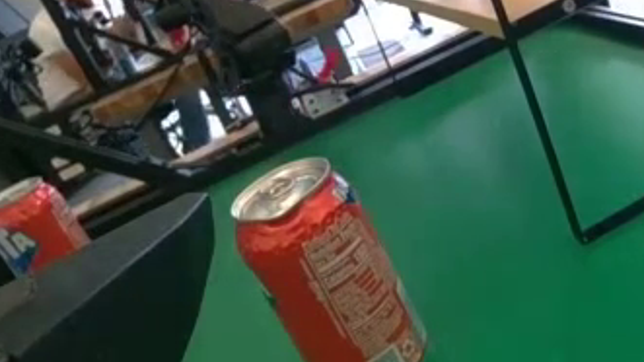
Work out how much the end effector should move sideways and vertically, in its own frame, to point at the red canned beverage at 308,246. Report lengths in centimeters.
You'd move 5.1 cm left and 10.4 cm down.
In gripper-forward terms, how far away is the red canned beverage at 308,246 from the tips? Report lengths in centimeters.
Roughly 16.6 cm.
